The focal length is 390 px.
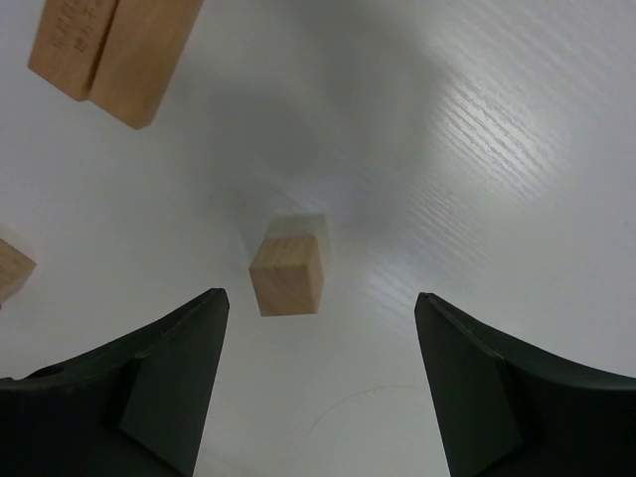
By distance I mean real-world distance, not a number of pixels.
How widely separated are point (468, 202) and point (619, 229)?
74 mm

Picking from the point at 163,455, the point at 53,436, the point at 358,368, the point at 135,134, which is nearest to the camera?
the point at 53,436

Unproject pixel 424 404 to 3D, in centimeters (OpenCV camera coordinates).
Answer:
(6.6, 10.7, 25.7)

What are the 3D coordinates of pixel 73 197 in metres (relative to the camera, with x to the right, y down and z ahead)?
(-0.140, -0.026, 0.214)

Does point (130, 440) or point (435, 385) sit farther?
point (435, 385)

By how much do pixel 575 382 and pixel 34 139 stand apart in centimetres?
24.8

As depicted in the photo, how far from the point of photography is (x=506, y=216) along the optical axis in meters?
0.191

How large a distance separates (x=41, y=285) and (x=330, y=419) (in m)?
0.211

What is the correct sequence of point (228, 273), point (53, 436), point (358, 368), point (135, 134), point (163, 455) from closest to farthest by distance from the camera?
point (53, 436) → point (163, 455) → point (135, 134) → point (228, 273) → point (358, 368)

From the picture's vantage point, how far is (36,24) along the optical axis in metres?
0.174

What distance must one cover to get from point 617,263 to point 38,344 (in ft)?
1.197

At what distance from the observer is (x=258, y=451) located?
30.0 centimetres

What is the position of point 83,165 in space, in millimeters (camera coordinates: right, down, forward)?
(-127, -41, 204)

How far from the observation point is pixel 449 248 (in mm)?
202

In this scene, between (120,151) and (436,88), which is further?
(120,151)

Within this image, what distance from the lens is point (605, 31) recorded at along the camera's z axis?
15.2 cm

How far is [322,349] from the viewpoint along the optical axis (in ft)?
0.802

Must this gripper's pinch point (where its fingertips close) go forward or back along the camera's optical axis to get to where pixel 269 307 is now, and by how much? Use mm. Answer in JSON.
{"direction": "forward", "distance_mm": 47}

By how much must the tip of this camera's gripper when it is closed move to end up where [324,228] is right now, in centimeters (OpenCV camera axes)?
(0.2, -3.0, 5.6)

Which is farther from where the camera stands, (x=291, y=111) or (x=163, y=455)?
(x=291, y=111)

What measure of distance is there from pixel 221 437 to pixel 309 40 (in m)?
0.280

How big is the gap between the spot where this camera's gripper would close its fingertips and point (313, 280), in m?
0.047

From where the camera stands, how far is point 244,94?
0.178m

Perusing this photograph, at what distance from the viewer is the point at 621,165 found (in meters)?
0.174

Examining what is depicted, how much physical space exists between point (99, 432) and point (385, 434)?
24.7cm

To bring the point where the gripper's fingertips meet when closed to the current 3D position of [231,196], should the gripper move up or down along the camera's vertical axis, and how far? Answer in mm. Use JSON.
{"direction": "up", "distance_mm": 46}

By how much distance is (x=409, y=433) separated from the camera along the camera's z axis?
0.272 metres
